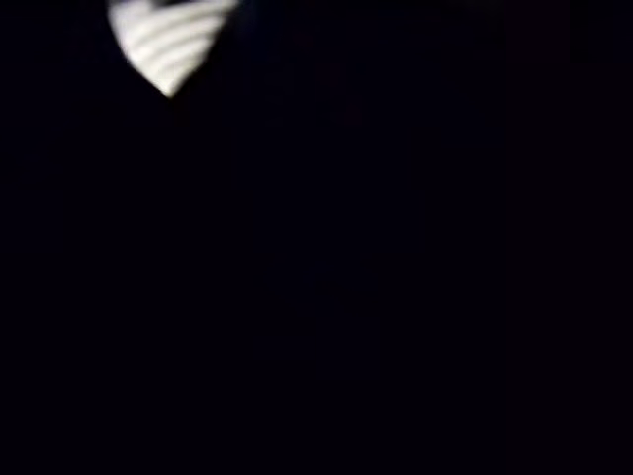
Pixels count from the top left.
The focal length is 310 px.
I'd like the distance from the camera to the point at (198, 65). I need it in m. A rough figure will do. Digits only. 0.09
